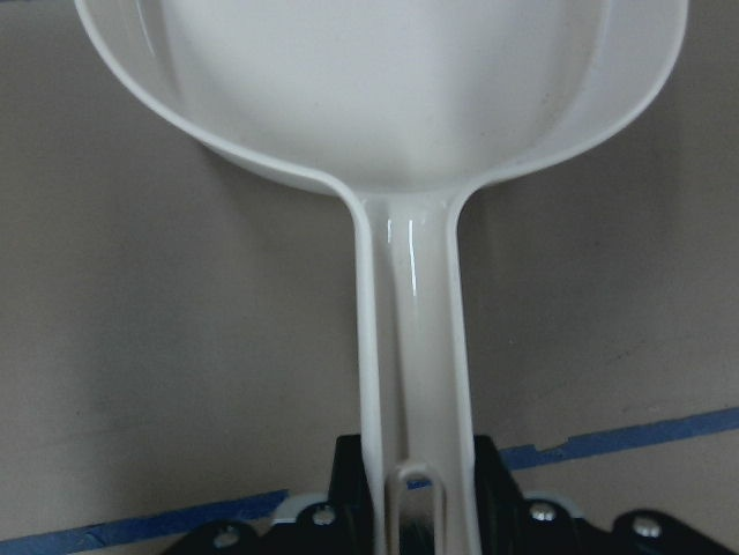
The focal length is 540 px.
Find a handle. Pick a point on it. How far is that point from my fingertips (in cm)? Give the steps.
Where the fingertips would meet: at (414, 471), depth ≈ 16.0 cm
Handle: at (413, 382), depth ≈ 15.4 cm
Ahead = object depth − fingertip depth = 15.4 − 16.0 = -0.6 cm
Right of the fingertips ≈ -0.1 cm
Down from the fingertips ≈ -2.8 cm
Total distance = √(ahead² + right² + down²) = √((-0.6)² + (-0.1)² + (-2.8)²) = 2.9 cm
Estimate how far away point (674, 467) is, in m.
0.24
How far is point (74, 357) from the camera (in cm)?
22.6
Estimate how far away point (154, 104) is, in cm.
16.6
